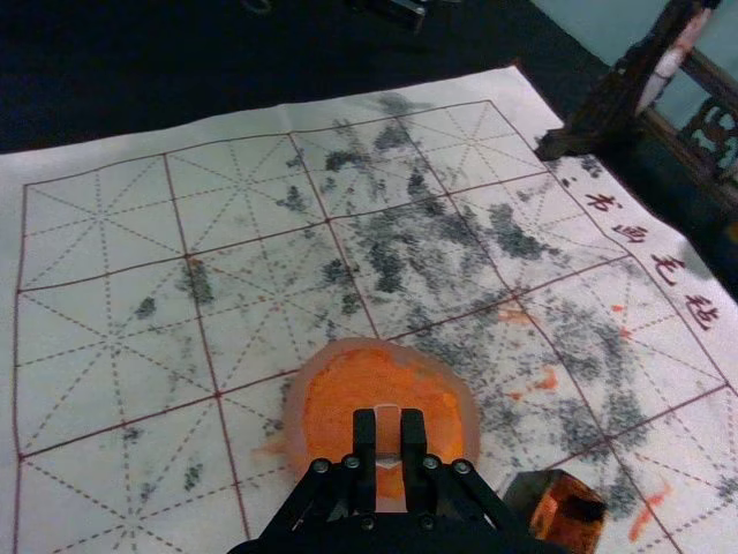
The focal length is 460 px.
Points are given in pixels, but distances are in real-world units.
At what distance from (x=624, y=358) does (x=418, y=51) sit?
352 mm

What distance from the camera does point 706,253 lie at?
1.102 ft

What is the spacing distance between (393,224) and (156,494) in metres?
0.220

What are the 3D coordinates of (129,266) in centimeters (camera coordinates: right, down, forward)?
(-15.2, -0.7, 29.1)

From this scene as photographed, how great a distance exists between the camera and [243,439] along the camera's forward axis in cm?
23.9

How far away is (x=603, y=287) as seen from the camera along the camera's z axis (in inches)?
12.15

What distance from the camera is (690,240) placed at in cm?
34.1

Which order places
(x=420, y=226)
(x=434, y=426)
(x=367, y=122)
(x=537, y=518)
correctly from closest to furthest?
(x=537, y=518)
(x=434, y=426)
(x=420, y=226)
(x=367, y=122)

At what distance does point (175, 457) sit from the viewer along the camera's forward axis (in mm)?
231

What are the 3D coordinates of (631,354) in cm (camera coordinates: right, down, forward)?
(16.7, 4.9, 28.4)

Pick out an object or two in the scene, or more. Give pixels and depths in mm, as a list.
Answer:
- small block [389,438]: 150 mm
- orange dish [336,398]: 234 mm

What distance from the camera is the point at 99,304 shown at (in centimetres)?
27.4

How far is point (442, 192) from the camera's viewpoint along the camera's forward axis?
0.354 meters

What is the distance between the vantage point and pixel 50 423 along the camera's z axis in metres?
0.235

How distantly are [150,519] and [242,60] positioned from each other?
0.384 meters

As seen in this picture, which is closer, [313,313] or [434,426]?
[434,426]

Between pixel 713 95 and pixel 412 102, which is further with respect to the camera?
pixel 412 102

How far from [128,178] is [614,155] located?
39.9 cm
